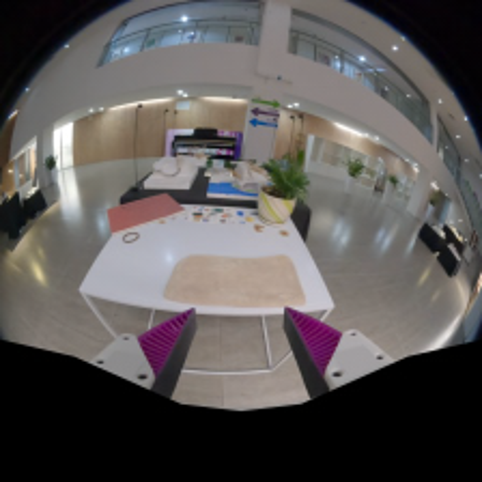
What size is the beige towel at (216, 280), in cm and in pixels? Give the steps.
Real span ≈ 39.6 cm
Edges: (168, 280), (298, 280)
Apparent span = 298 − 168 = 130 px
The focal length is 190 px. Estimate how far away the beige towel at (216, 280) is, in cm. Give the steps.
Depth = focal length × real span ÷ apparent span = 190 × 39.6 ÷ 130 = 57.9 cm
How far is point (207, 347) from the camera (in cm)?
107.8
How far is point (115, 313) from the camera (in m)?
1.136
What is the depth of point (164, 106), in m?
4.297
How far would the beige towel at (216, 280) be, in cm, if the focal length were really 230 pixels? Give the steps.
Depth = focal length × real span ÷ apparent span = 230 × 39.6 ÷ 130 = 70.1 cm
